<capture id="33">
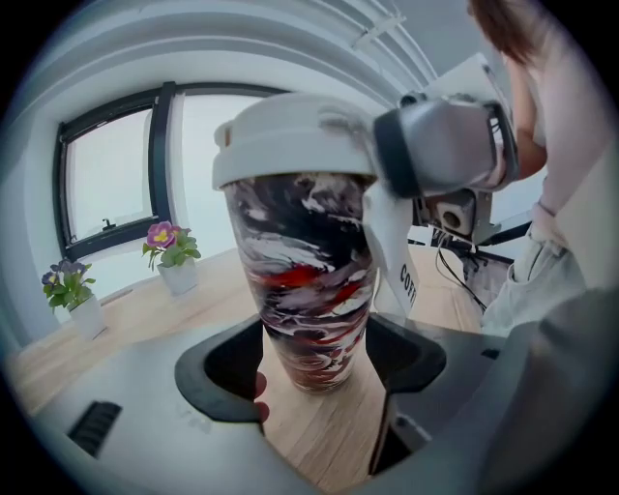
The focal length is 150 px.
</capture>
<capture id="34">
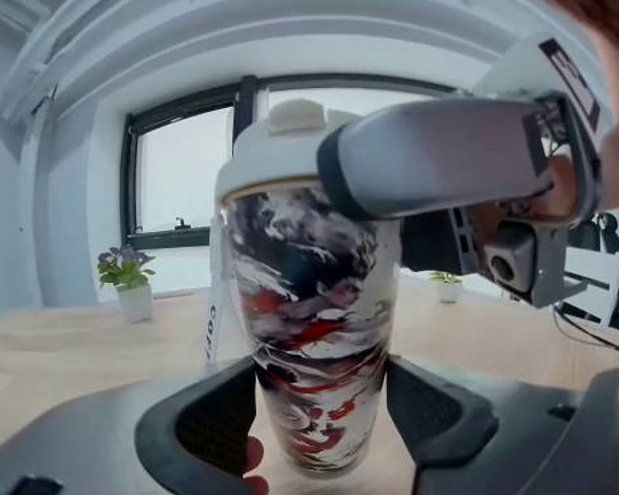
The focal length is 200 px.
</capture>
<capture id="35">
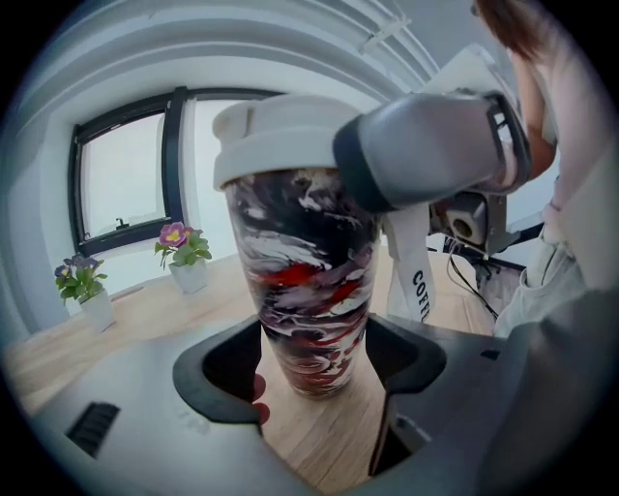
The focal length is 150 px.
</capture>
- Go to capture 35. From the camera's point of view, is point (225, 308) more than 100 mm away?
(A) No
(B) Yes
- B
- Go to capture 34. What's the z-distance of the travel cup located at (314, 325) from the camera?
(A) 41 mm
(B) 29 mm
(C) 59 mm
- C
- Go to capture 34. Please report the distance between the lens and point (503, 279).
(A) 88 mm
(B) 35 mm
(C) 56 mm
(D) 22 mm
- A
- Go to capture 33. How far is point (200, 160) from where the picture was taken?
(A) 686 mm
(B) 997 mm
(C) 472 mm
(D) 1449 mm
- A
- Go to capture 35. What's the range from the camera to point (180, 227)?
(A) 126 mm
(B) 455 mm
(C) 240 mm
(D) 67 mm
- C
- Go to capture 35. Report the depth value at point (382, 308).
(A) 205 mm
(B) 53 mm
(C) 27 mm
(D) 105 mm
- A
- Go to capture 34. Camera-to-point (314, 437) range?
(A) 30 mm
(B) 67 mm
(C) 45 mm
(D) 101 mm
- B
